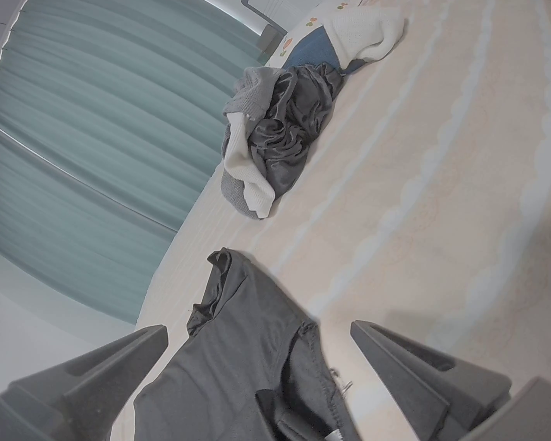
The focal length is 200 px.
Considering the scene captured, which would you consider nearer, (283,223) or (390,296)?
(390,296)

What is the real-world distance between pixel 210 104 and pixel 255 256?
1.457 metres

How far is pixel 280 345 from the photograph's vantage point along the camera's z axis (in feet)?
0.478

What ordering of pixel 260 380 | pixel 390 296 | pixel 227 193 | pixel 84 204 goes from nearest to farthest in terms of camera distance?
pixel 390 296 → pixel 260 380 → pixel 227 193 → pixel 84 204

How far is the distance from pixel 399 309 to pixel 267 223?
21.2 centimetres

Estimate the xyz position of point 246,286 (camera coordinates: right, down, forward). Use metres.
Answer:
(-0.035, 0.083, 0.245)

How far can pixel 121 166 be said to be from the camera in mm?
1300

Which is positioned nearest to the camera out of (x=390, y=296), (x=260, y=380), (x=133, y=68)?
(x=390, y=296)

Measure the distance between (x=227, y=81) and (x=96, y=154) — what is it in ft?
3.860

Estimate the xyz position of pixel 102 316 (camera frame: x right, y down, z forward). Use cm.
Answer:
(-211.6, 118.9, 178.5)

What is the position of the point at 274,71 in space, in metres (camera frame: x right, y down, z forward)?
(0.004, -0.244, 0.286)

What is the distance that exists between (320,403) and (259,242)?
8.19 inches

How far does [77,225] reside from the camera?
1358 mm

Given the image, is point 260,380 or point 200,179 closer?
point 260,380

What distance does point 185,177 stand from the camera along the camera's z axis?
1501 millimetres

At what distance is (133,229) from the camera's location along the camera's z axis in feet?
5.062

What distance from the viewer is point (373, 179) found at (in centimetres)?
17.1

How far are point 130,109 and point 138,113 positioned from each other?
2.84 inches

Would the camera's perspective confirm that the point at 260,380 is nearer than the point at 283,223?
Yes

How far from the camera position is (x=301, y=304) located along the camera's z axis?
0.167 m

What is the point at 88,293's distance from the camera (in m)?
1.643

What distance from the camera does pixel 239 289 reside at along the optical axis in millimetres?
254

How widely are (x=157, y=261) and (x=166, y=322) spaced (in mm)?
1540
